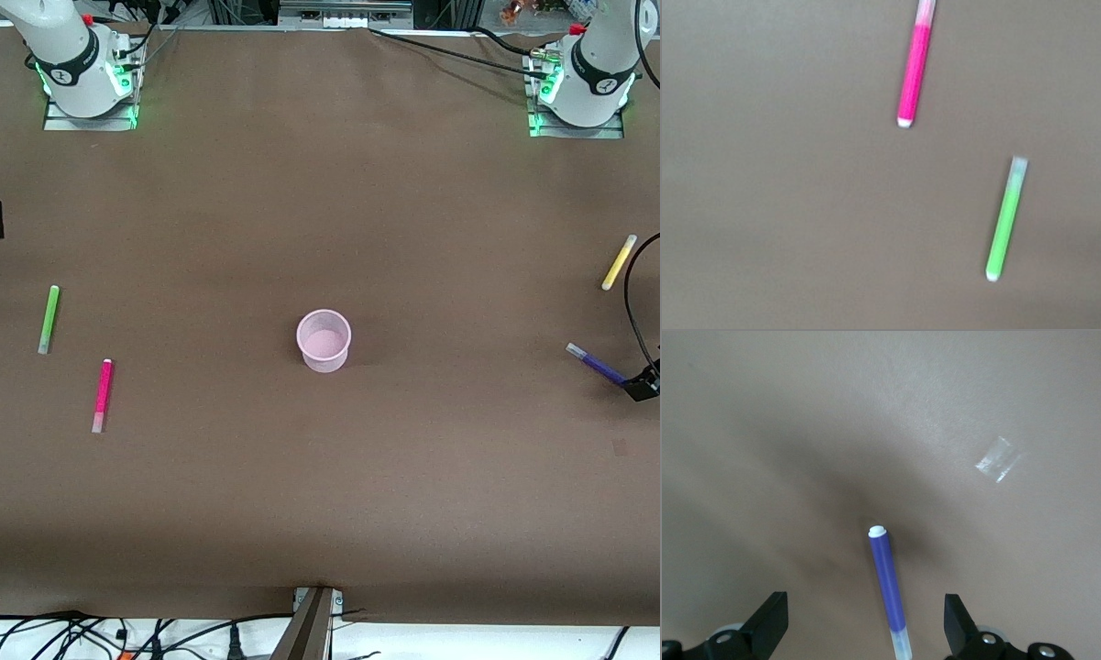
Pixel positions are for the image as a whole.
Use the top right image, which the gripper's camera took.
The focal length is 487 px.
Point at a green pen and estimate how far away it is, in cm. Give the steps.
Pixel: (1004, 220)
Opposite edges: (990, 281), (1021, 159)
Apparent span = sqrt((1021 - 990)**2 + (281 - 159)**2) = 126 px
Real span ~ 13.3 cm
Distance from the camera = focal length * real span / apparent span = 487 * 13.3 / 126 = 51.4 cm
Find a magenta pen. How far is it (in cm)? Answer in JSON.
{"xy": [917, 57], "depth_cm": 47.6}
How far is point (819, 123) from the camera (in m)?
0.50
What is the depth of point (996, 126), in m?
0.49
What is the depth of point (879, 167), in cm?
50.7
